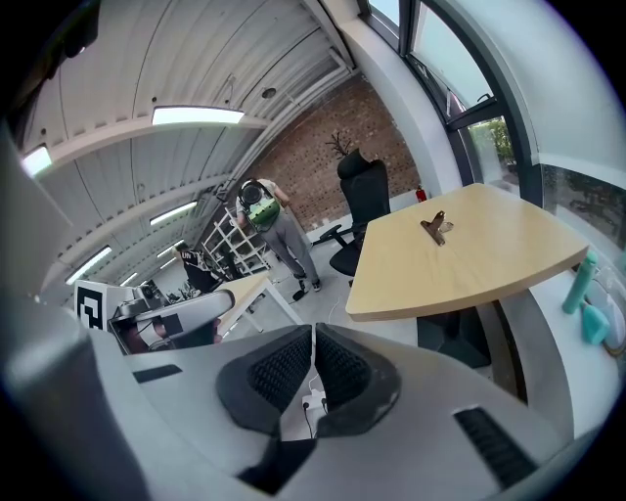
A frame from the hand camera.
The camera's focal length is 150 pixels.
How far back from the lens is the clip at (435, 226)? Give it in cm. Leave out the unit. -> 36.9
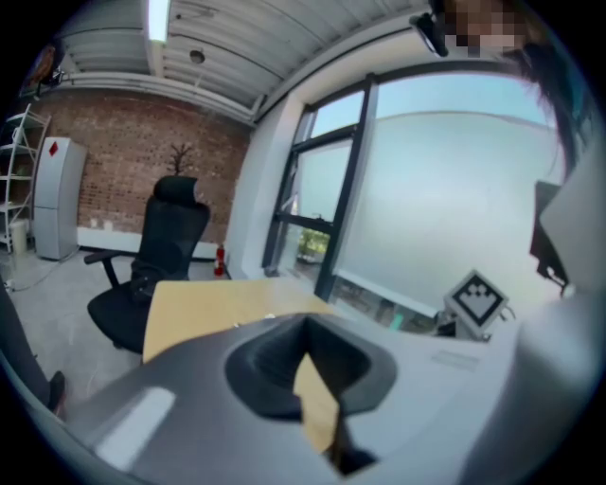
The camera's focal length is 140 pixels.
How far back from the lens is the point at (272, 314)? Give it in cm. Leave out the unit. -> 43.5
